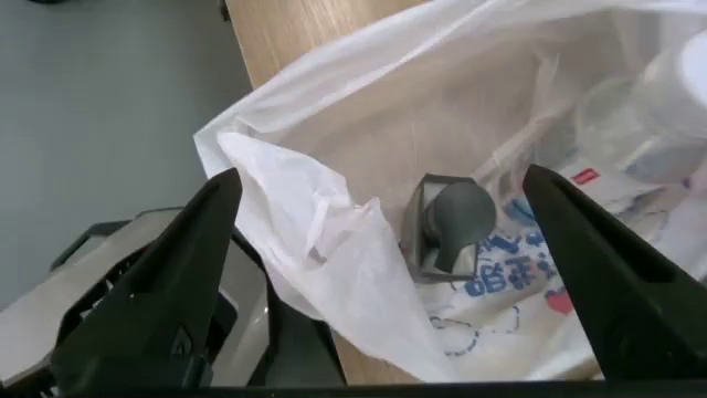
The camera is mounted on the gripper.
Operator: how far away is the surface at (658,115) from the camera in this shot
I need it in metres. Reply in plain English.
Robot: The distance from the camera to the surface at (658,115) is 0.124 m.
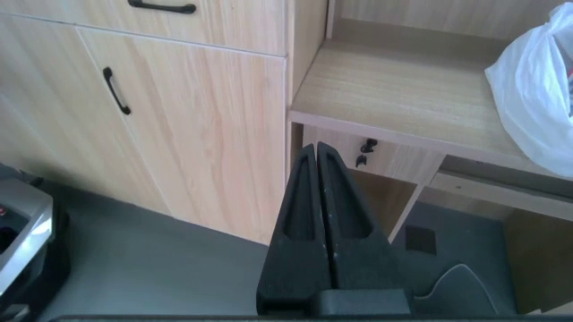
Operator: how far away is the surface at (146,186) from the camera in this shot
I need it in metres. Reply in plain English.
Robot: The distance from the camera to the surface at (146,186) is 0.942 m.
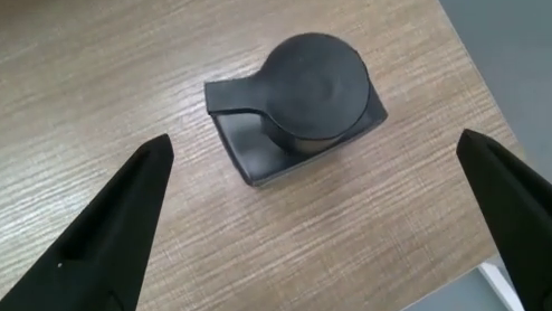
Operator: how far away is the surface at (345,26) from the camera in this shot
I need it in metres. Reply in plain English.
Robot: The distance from the camera to the surface at (345,26) is 0.243 m.
